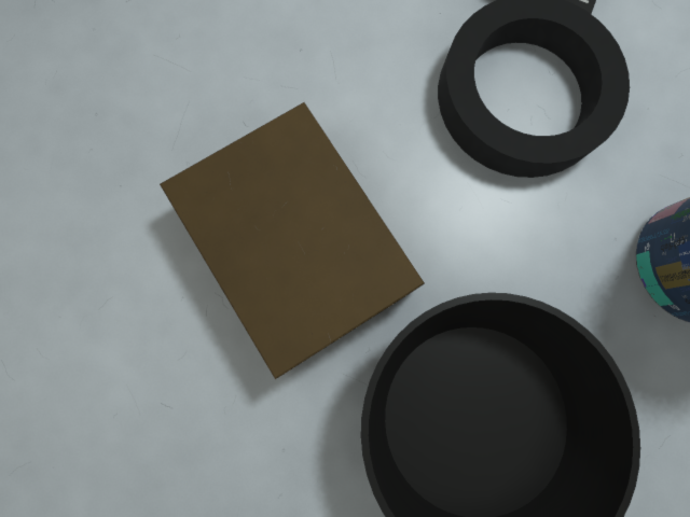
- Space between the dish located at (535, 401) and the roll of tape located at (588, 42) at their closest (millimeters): 84
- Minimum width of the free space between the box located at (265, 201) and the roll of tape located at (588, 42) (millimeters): 74
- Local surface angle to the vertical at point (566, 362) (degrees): 20
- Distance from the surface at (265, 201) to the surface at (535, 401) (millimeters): 183
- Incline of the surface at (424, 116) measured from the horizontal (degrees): 0
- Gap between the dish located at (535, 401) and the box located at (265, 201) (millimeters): 13
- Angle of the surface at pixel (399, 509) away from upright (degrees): 13
